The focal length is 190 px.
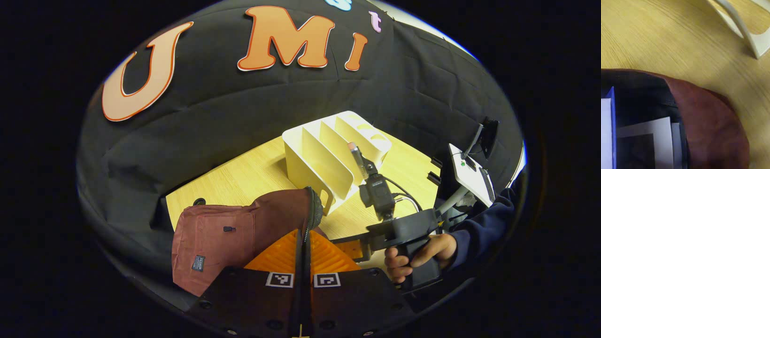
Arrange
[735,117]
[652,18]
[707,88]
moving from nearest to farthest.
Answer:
[735,117]
[707,88]
[652,18]

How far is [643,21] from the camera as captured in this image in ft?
1.082

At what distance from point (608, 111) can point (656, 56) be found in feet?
0.641

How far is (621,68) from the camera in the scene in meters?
0.338

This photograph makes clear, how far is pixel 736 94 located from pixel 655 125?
0.116 m

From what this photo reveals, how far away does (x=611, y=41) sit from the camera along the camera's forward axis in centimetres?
37.1

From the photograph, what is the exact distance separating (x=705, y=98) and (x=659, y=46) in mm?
149

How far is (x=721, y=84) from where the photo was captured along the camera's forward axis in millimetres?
246

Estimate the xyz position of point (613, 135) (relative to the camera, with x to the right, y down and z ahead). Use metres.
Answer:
(-0.048, 0.040, 0.114)

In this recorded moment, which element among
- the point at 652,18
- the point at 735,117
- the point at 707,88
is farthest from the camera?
the point at 652,18

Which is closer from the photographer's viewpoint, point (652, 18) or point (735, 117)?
point (735, 117)

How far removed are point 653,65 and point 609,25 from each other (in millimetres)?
180

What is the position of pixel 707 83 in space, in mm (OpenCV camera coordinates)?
(32, -3, 254)

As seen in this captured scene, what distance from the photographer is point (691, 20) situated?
28.0cm

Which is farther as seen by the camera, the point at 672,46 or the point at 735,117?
the point at 672,46

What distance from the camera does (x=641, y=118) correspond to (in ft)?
0.768

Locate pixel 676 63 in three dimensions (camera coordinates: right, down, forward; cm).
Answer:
(-1.3, -3.5, 28.2)

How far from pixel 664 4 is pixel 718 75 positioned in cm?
17.5

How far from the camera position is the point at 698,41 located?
0.270 meters

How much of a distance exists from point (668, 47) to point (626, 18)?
5.56 inches

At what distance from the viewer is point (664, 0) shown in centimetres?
31.3

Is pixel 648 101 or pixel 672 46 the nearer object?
pixel 648 101

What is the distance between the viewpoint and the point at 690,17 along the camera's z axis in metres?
0.282
